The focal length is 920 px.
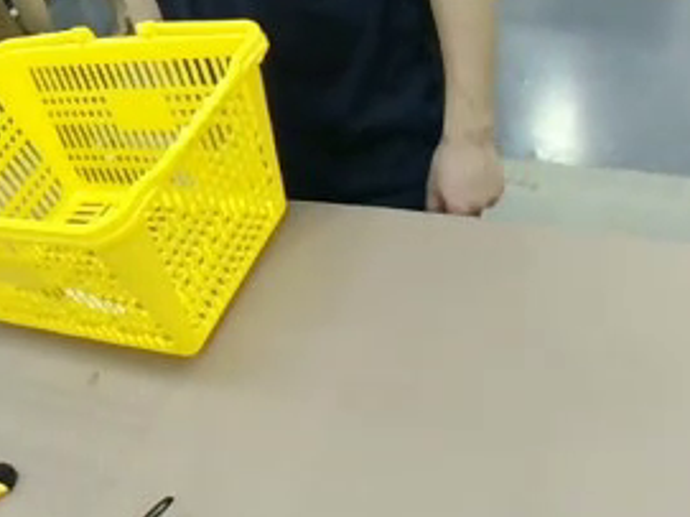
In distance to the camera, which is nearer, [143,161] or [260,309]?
[260,309]

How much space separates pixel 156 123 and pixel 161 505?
0.380 meters

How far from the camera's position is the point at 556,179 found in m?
2.224

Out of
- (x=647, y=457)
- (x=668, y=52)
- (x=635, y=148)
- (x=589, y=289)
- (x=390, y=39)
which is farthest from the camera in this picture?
(x=668, y=52)

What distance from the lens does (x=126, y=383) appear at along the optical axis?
0.775 meters

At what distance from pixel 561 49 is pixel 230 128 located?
2058mm

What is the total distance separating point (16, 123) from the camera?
0.917m

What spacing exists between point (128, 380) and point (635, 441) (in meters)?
0.423

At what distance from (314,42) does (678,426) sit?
0.570 meters

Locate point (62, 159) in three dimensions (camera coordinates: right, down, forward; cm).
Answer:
(-30.0, -11.0, 95.3)

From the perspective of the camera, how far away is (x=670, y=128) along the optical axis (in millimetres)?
2244

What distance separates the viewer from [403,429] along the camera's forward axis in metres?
0.662

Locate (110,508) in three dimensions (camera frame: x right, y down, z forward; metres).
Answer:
(-0.182, 0.193, 0.682)

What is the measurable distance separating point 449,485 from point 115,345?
13.71 inches

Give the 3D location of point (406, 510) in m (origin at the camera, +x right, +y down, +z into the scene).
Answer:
(0.043, 0.171, 0.614)

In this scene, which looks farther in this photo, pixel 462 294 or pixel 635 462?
pixel 462 294

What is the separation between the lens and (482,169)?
3.291 feet

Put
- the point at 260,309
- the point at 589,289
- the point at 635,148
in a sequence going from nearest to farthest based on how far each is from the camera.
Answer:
the point at 589,289, the point at 260,309, the point at 635,148

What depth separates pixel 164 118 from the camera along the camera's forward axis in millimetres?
858

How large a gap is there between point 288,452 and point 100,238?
0.211 m

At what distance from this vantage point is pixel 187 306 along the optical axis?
72.8cm

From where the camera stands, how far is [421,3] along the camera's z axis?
3.288 feet

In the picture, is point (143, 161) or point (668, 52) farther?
point (668, 52)
